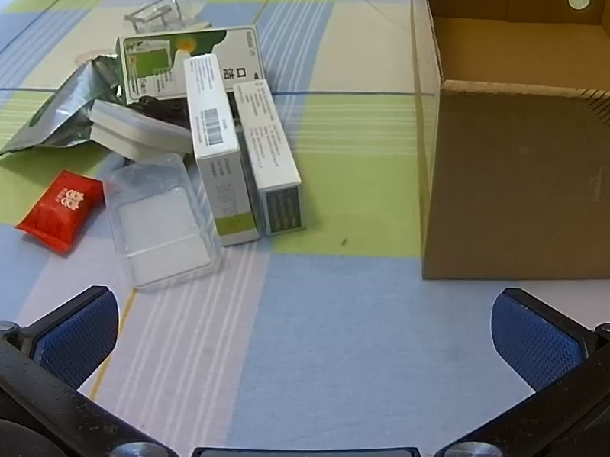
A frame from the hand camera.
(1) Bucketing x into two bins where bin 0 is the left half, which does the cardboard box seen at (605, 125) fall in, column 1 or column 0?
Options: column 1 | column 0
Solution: column 1
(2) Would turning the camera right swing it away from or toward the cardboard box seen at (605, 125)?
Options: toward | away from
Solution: toward
